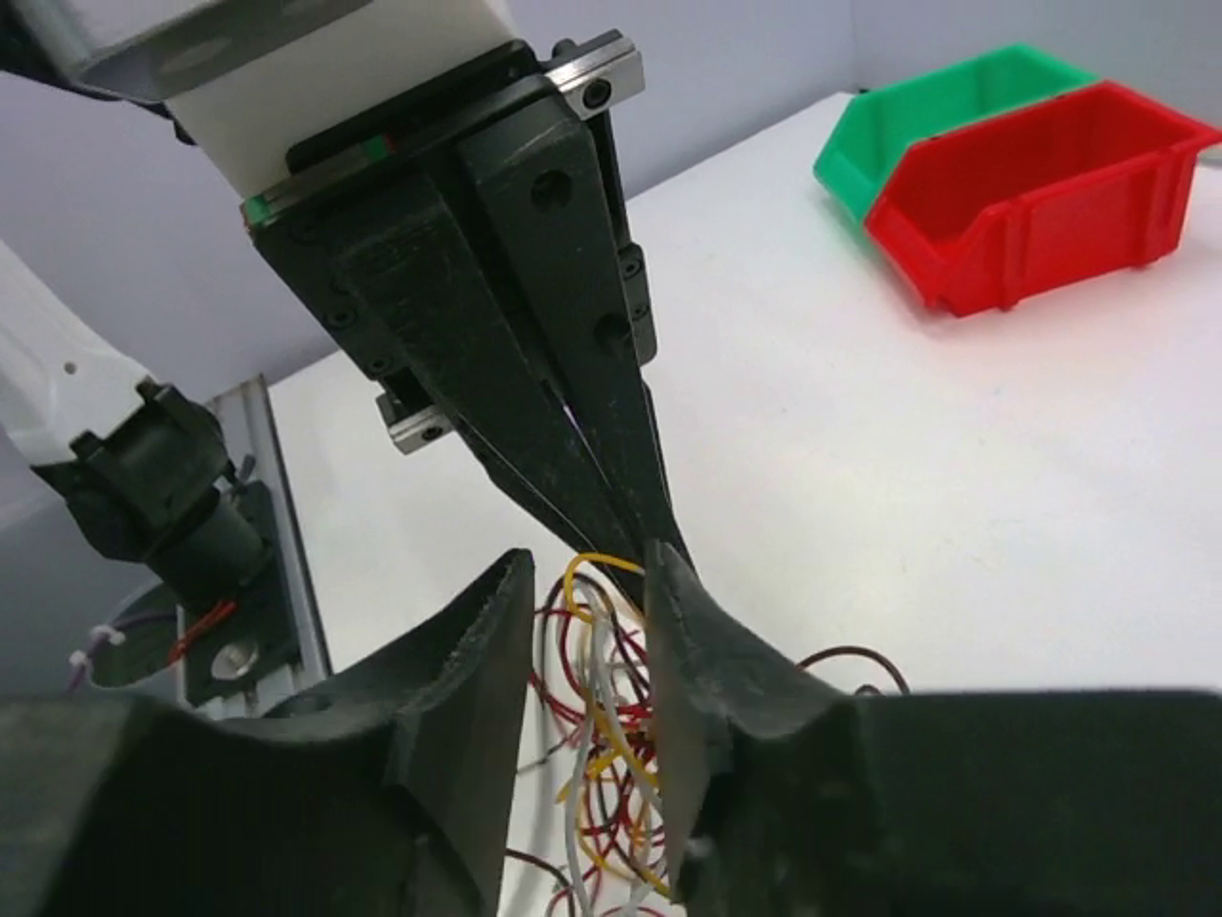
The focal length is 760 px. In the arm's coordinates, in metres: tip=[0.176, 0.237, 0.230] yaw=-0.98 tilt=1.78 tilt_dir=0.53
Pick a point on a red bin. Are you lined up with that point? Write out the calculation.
Red bin: pixel (1058, 191)
Going straight down, the gripper lands: below the image
Gap right in the image ≈ 0.246 m
Gap up in the image ≈ 0.337 m
Image right, in the arm's axes = (cos(yaw), sin(yaw)) = (cos(-0.98), sin(-0.98)) = (0.557, -0.830)
Image up, in the arm's axes = (-sin(yaw), cos(yaw)) = (0.830, 0.557)
Move = gap right * image right + gap up * image up = 0.246 * (0.557, -0.830) + 0.337 * (0.830, 0.557) = (0.417, -0.016) m
Target = tip + move = (0.176, 0.237) + (0.417, -0.016) = (0.593, 0.221) m
Length of the move = sqrt(0.417^2 + (-0.016)^2) = 0.417 m
Lined up (within 0.02 m)? 0.417 >= 0.02, so no
